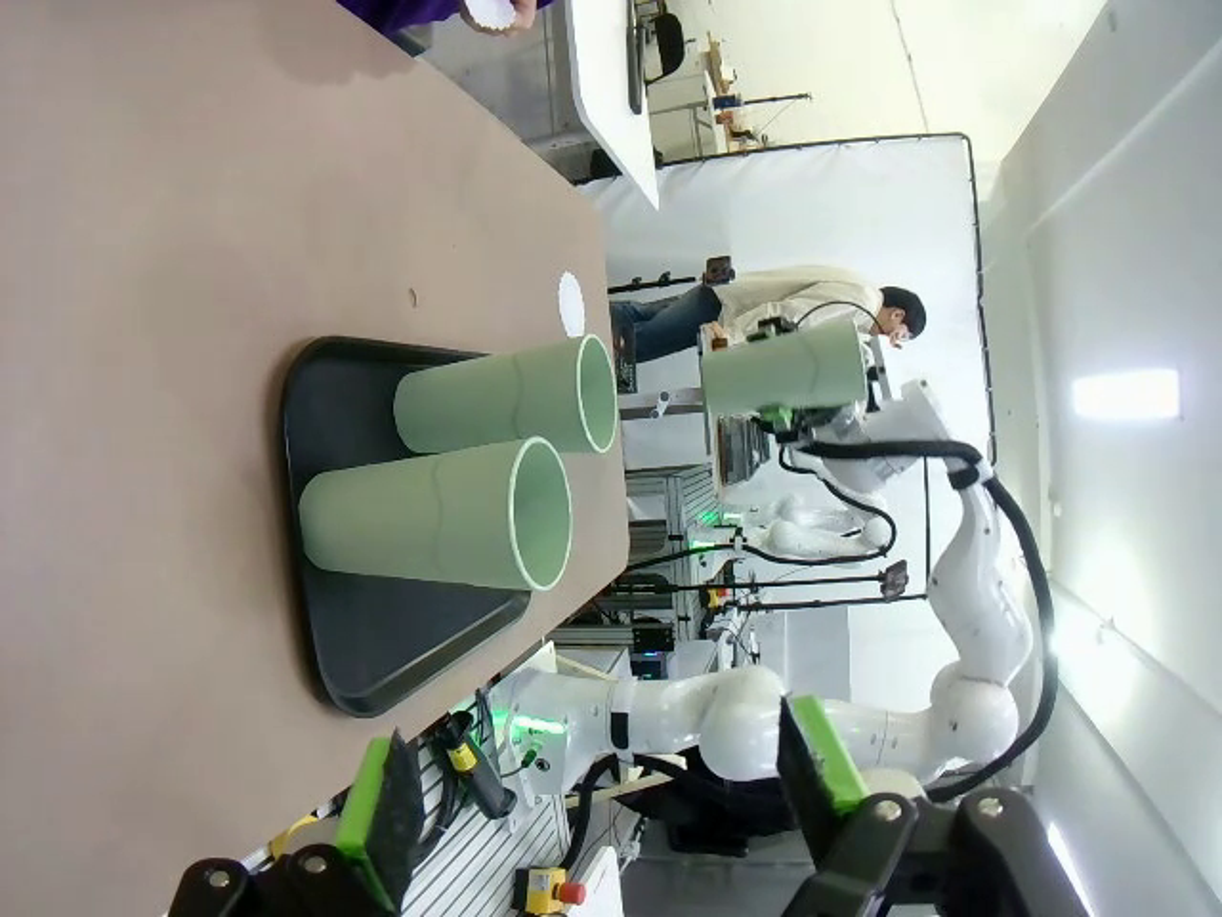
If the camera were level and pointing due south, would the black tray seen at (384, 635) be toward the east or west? east
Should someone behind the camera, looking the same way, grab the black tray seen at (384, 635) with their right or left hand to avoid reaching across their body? left
